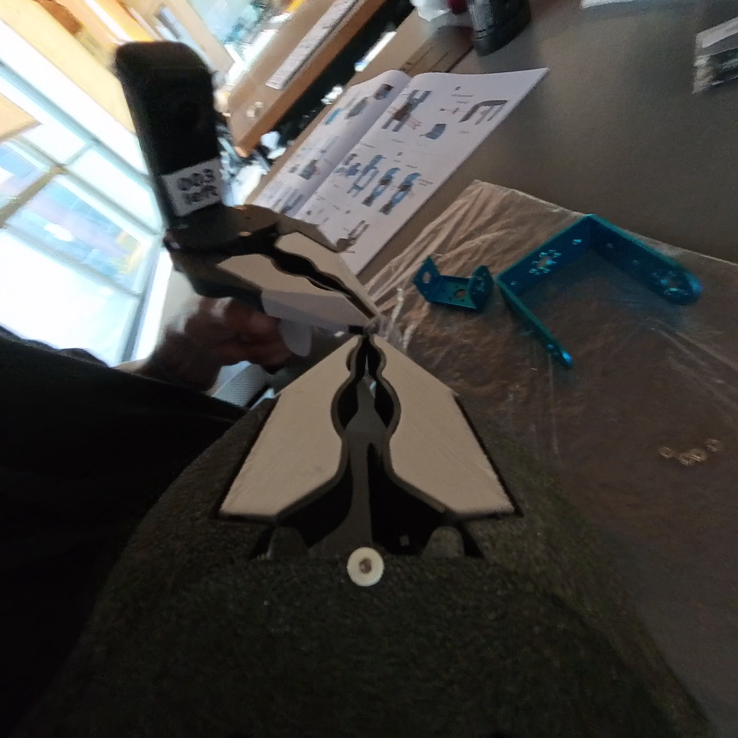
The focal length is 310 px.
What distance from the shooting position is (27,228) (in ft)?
7.15

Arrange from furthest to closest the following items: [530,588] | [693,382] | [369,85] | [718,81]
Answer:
[369,85]
[718,81]
[693,382]
[530,588]

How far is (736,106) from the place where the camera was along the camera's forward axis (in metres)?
0.17

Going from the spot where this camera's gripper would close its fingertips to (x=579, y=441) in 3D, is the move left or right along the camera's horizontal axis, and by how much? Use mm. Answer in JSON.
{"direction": "right", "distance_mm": 99}

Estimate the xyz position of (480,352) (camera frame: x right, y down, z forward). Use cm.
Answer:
(6.9, -1.0, 19.1)

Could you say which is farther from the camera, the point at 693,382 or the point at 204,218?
the point at 204,218

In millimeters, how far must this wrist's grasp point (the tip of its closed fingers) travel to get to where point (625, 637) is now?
126

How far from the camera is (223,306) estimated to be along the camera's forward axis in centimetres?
22.0

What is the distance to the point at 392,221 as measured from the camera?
0.30 m

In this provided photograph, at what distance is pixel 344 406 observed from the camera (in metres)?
0.10

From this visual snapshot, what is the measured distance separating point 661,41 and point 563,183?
12.2cm

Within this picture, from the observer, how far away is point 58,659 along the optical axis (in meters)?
0.15

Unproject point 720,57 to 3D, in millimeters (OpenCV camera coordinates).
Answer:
(205, -182, 181)

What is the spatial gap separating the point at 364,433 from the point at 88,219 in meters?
3.75

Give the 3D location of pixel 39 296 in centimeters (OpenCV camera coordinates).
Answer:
(-215.0, -47.1, 202.2)

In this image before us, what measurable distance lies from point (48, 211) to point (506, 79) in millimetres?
3487

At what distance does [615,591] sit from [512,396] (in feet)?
0.41

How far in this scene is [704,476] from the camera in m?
0.12

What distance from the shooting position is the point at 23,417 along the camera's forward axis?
0.619 feet

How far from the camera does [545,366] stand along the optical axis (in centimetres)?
16.6

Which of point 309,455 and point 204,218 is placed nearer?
point 309,455

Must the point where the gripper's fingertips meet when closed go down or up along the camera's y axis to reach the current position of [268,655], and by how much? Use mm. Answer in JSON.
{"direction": "down", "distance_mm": 54}

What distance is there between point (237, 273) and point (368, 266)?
0.485 ft

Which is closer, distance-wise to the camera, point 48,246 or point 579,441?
point 579,441

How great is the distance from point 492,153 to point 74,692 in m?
0.35

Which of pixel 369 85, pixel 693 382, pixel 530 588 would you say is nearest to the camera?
pixel 530 588

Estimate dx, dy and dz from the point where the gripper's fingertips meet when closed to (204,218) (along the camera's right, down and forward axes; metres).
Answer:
(-0.111, -0.087, 0.058)
